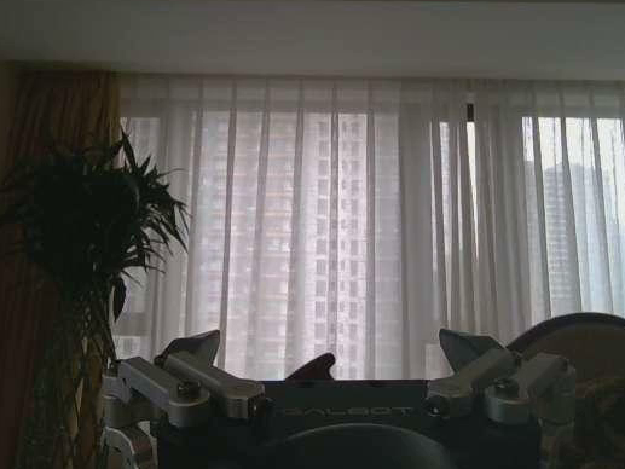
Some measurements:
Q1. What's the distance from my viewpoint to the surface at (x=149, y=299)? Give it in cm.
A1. 251.8 cm.

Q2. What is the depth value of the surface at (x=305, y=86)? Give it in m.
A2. 2.676 m.

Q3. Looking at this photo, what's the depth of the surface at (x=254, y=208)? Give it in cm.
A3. 257.2 cm.

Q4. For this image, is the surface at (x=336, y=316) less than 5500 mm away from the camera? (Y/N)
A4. Y.

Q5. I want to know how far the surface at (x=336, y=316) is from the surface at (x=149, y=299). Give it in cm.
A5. 99.3 cm.

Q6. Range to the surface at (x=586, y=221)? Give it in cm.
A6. 259.5 cm.

